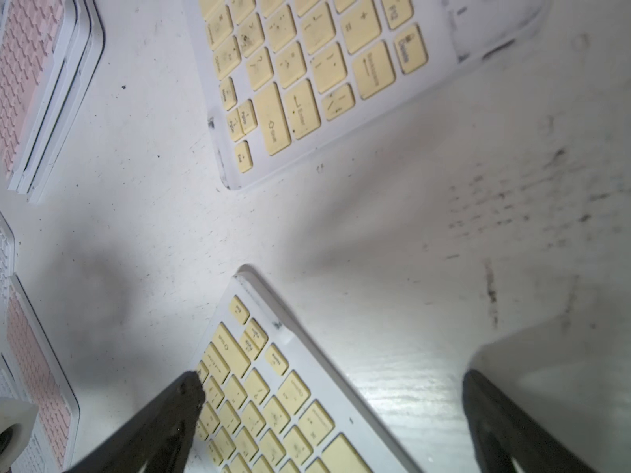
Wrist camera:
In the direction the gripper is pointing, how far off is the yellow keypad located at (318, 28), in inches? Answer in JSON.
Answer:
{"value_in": 3.0}
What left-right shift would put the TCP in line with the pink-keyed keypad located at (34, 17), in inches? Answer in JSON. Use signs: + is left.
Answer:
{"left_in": 10.6}
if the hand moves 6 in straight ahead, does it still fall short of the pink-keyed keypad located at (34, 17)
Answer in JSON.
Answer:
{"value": true}
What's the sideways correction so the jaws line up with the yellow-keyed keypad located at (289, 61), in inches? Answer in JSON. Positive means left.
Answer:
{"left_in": 0.8}
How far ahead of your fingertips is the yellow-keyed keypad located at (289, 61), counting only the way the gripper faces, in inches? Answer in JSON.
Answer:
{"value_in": 3.2}
